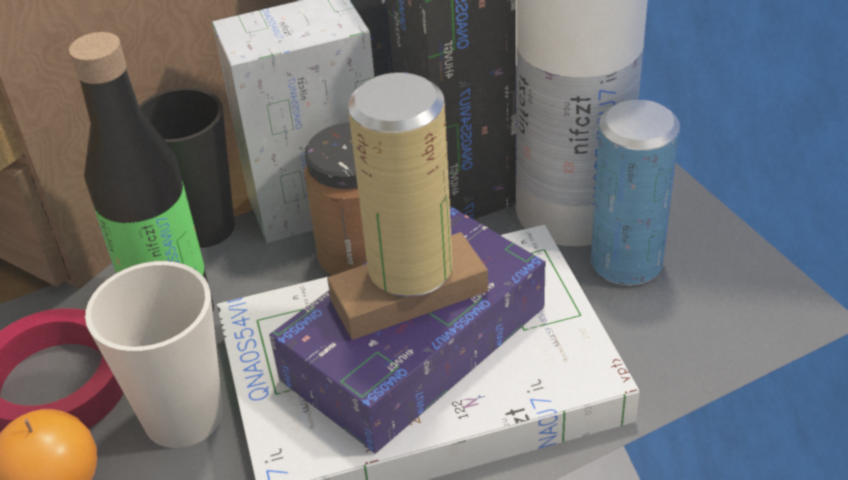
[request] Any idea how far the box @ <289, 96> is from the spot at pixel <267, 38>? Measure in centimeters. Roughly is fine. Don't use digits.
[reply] Four centimetres
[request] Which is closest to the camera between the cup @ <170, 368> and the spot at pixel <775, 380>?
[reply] The cup @ <170, 368>
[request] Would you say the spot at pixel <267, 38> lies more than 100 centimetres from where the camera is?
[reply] No
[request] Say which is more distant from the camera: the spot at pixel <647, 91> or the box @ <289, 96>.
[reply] The spot at pixel <647, 91>
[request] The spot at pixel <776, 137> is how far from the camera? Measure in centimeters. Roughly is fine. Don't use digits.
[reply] One hundred six centimetres
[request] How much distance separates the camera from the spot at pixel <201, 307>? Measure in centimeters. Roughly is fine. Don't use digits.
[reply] Seventy-two centimetres
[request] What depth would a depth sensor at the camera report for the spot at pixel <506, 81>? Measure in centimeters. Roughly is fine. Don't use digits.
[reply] Eighty-two centimetres
